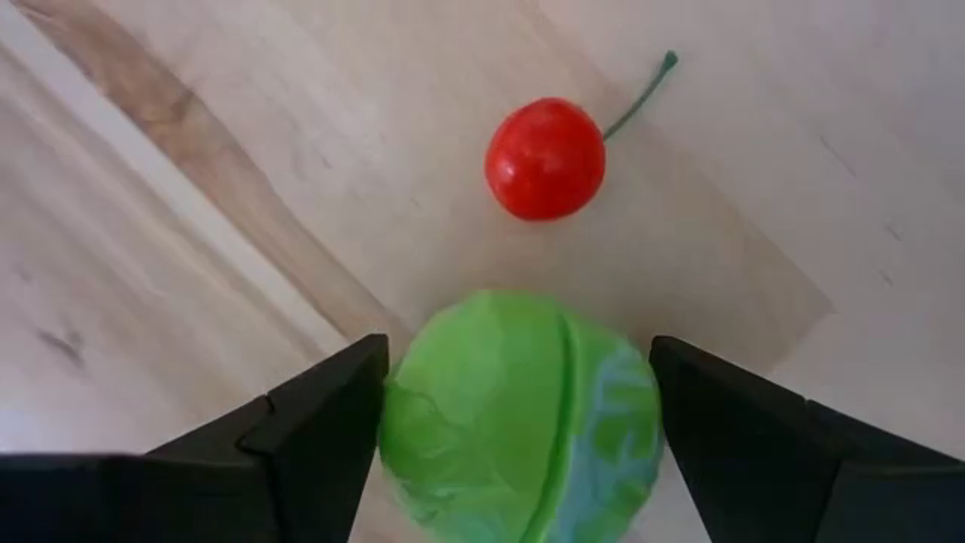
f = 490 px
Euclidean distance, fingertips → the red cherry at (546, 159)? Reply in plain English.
From the fingertips, the distance to the red cherry at (546, 159) comes to 0.044 meters.
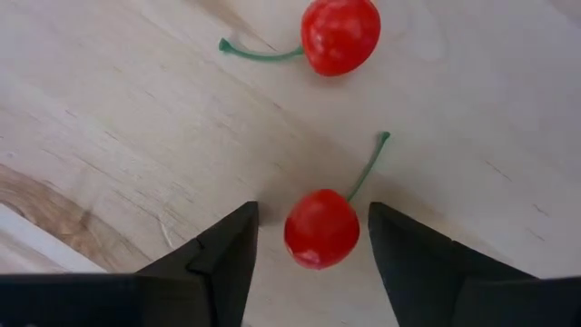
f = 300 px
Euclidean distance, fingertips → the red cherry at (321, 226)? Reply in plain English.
From the fingertips, the distance to the red cherry at (321, 226) comes to 0.020 meters.
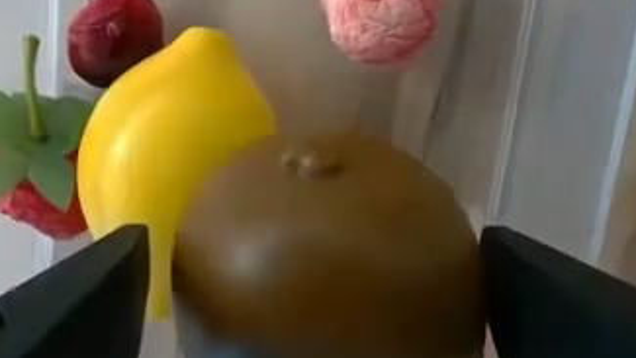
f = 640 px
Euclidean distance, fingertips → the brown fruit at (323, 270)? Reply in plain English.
From the fingertips, the distance to the brown fruit at (323, 270) comes to 0.024 meters.
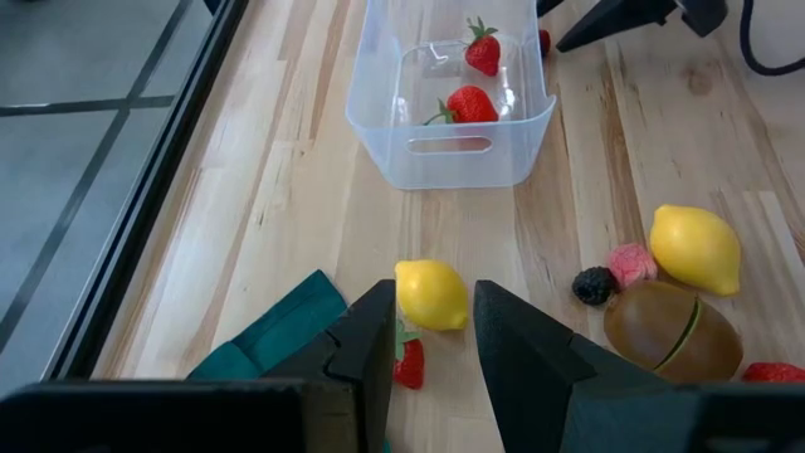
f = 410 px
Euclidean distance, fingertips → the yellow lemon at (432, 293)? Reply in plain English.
From the fingertips, the distance to the yellow lemon at (432, 293) comes to 0.152 meters.
